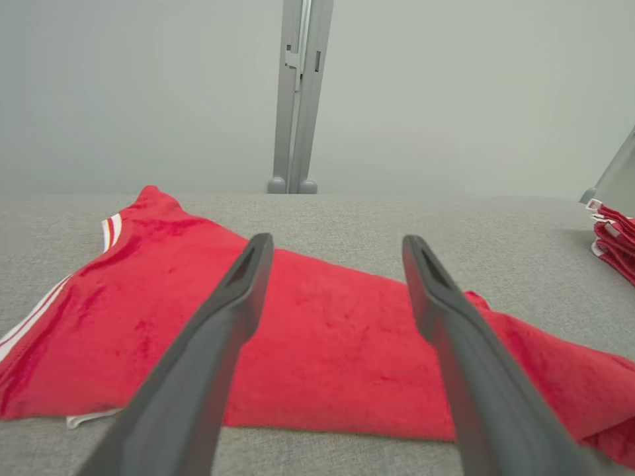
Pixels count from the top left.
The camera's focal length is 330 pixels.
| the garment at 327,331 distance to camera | 210 millimetres |
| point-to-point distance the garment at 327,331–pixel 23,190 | 702 millimetres |
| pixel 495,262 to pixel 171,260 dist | 316 millimetres |
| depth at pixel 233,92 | 587 millimetres |
